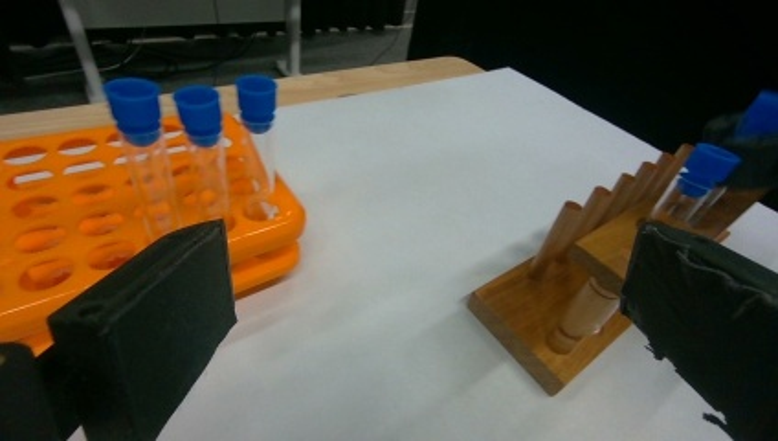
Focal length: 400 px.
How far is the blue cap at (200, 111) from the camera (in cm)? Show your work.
Physical size: about 2.3 cm
Edge pixels: (192, 87), (212, 146)
Size in the image = sqrt((212 - 192)^2 + (146 - 87)^2) = 62 px
Distance from the camera = focal length * physical size / size in the image = 400 * 2.3 / 62 = 14.8 cm
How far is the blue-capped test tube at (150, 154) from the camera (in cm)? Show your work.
Physical size: about 1.5 cm
Edge pixels: (125, 162), (165, 150)
Size in the image = sqrt((165 - 125)^2 + (162 - 150)^2) = 42 px
Distance from the camera = focal length * physical size / size in the image = 400 * 1.5 / 42 = 14.3 cm
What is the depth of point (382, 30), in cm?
251.1
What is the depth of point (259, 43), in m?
2.045
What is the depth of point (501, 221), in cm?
31.0
